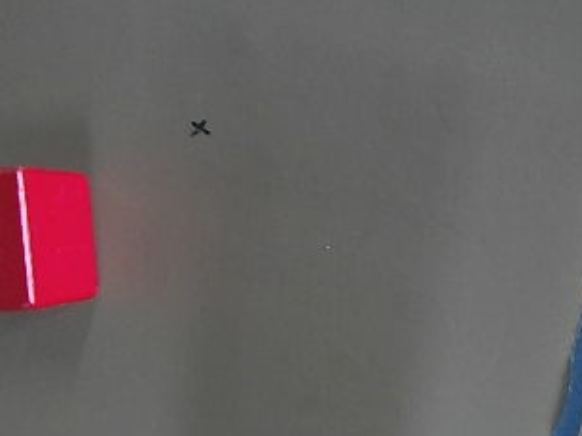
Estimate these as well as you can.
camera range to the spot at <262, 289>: 13.8 inches
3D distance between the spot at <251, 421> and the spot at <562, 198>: 6.0 inches
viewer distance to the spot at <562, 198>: 12.7 inches
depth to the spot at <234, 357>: 14.0 inches
